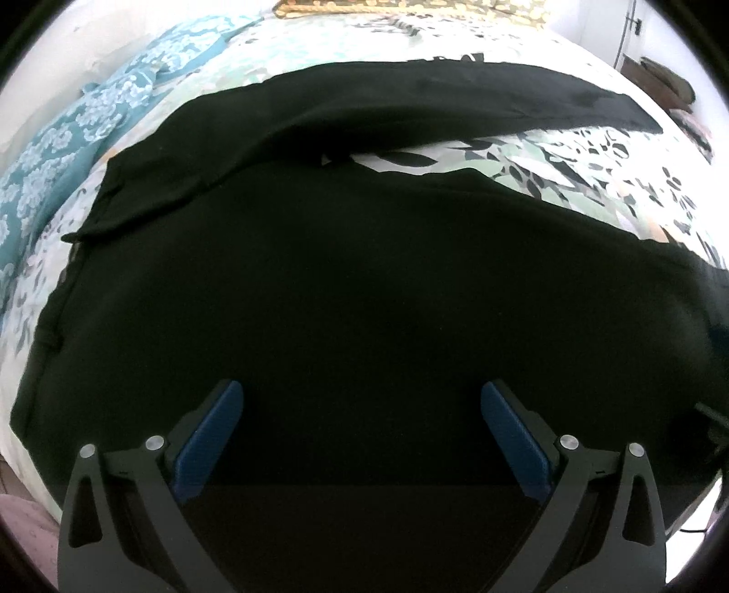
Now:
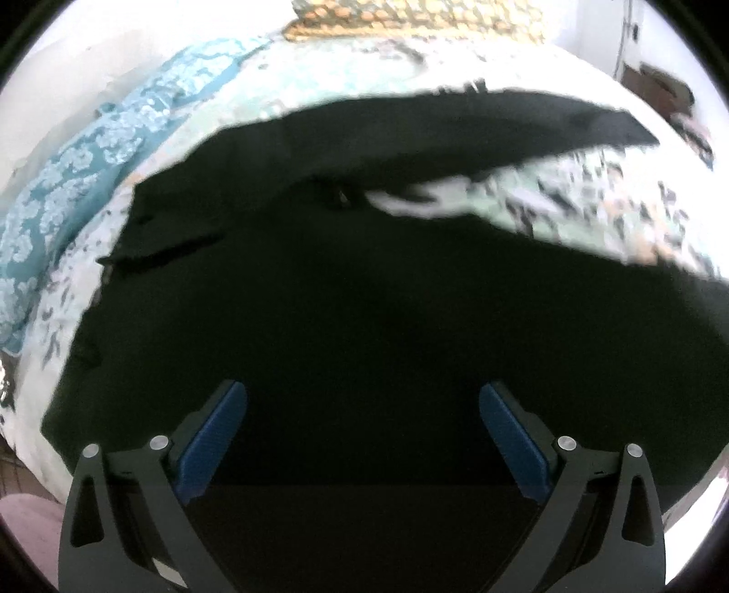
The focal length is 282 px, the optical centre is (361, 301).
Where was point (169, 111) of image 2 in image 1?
[152, 87]
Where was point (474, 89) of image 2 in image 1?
[471, 59]
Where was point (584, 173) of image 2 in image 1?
[590, 149]
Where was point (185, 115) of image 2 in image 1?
[168, 90]
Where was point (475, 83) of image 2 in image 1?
[472, 55]
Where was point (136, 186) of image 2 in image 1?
[109, 160]
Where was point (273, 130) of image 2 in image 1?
[254, 92]
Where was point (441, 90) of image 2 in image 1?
[435, 58]
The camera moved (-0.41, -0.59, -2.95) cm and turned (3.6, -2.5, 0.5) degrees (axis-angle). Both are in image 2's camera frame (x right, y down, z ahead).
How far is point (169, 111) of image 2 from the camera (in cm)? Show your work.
Match in image 1: (152, 87)
Lens distortion: too large to triangulate
Depth by eye: about 40.8 cm
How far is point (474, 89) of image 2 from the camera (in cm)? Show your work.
Match in image 1: (471, 59)
Lens distortion: too large to triangulate
Depth by eye: about 32.1 cm
